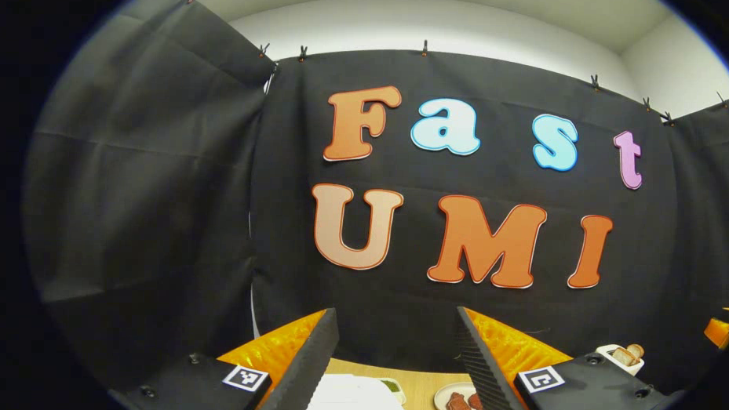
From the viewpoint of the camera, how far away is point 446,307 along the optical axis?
628 mm

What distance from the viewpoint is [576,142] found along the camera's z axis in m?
0.541

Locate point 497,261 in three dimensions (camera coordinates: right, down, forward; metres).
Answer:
(0.361, 0.177, 0.598)

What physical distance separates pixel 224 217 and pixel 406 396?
2.608 ft

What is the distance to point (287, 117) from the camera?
837 mm

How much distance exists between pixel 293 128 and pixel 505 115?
702mm

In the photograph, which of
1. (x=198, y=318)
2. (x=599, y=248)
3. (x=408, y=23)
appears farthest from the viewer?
(x=408, y=23)

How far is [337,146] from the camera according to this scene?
0.758 m

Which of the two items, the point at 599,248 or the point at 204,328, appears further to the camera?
the point at 204,328

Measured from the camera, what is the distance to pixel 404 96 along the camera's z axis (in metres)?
0.709

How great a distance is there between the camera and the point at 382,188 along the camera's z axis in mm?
706

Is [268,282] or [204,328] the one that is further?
[268,282]

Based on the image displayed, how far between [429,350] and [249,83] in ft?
3.999

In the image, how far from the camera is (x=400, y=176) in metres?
0.694

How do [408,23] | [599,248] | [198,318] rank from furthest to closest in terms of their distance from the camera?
[408,23] > [198,318] > [599,248]

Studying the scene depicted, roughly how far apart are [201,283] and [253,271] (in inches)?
9.22

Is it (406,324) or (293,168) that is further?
(293,168)

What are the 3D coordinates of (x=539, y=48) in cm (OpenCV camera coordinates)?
(65.3, -71.6, 60.9)

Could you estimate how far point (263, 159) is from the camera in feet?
2.764

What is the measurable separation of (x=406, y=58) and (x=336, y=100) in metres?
0.297

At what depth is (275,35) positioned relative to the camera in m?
0.886

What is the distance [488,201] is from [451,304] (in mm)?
344

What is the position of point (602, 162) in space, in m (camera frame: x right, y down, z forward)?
(0.730, -0.159, 0.504)
